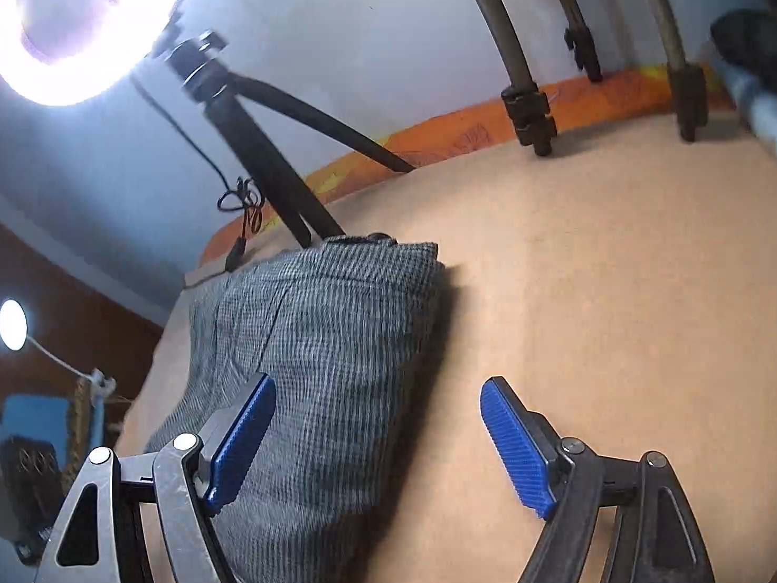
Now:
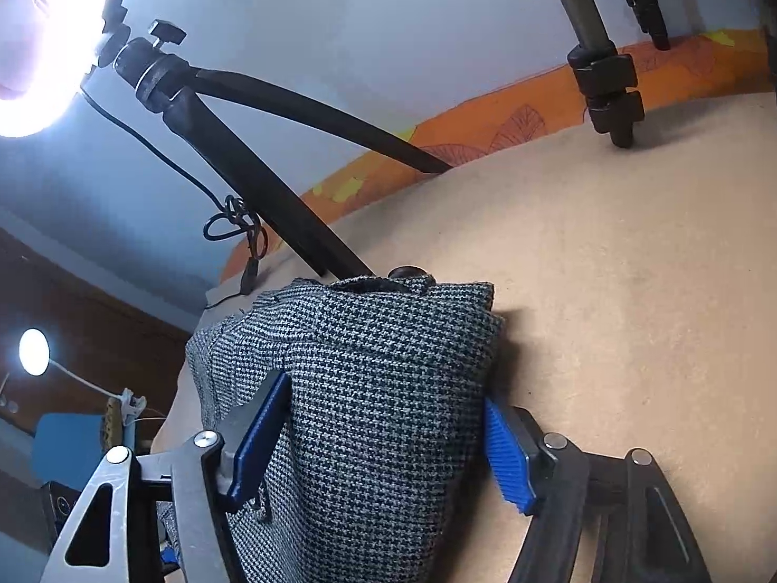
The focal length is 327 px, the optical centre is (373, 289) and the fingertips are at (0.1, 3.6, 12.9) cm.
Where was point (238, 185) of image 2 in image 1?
[251, 168]
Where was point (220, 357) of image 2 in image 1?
[227, 303]
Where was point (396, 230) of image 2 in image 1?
[368, 215]
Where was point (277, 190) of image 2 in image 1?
[287, 173]
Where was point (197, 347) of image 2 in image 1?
[200, 299]
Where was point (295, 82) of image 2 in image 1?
[301, 91]
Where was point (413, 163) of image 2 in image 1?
[386, 164]
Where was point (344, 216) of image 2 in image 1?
[327, 203]
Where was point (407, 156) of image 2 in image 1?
[382, 157]
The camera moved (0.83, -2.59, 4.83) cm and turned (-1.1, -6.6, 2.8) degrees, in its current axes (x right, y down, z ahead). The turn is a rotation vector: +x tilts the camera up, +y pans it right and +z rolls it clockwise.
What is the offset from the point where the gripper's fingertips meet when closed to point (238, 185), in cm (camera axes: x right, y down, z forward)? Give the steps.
In image 1: (251, 168)
Lens distortion: significant, but it mostly cancels in the depth
Without the rotation = (251, 168) rotated by (1.1, 6.6, -2.8) degrees = (286, 170)
Shift in x = 286 - 238 = 48 px
Pixels from centre = 286 - 373 = -87 px
Depth = (focal length * move right - pixels from centre * move ahead) / shift = (327 * 0.83 - (-87) * 4.83) / 48 = (271.41 - (-420.21)) / 48 = 691.62 / 48 = 14.4 cm
Right of the camera: about -6.6 cm
Down from the camera: about -5.1 cm
From the fingertips = (right, down, depth) - fingertips = (-6.6, -5.1, 14.4) - (0.1, 3.6, 12.9) = (-6.7, -8.7, 1.5) cm
Between the fingers? no
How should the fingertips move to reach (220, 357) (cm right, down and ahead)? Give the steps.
In image 1: (227, 303)
Lens distortion: significant, but it mostly cancels in the depth
Without the rotation = (227, 303) rotated by (1.1, 6.6, -2.8) degrees = (271, 302)
Shift in y = 302 - 357 = -55 px
Pixels from centre = 302 - 289 = 13 px
Depth = (focal length * move down - pixels from centre * move ahead) / shift = (327 * (-2.59) - 13 * 4.83) / (-55) = (-846.93 - 62.79) / (-55) = -909.72 / (-55) = 16.5 cm
Right of the camera: about -8.5 cm
Down from the camera: about 3.8 cm
From the fingertips = (right, down, depth) - fingertips = (-8.5, 3.8, 16.5) - (0.1, 3.6, 12.9) = (-8.6, 0.2, 3.6) cm
Between the fingers? no
